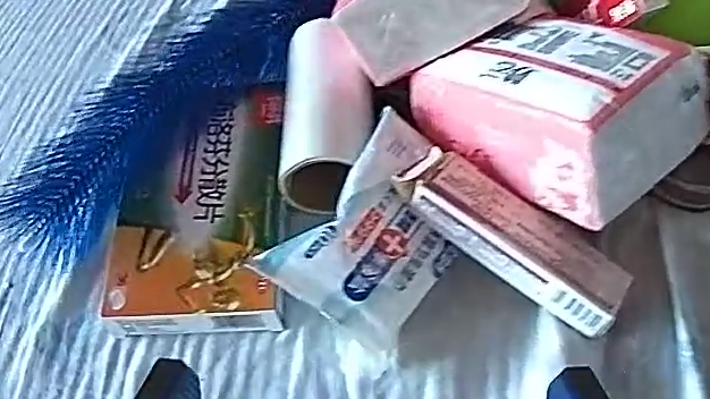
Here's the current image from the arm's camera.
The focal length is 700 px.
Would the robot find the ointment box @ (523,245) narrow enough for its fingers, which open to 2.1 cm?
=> No
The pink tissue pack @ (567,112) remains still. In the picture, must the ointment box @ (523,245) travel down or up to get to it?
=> up
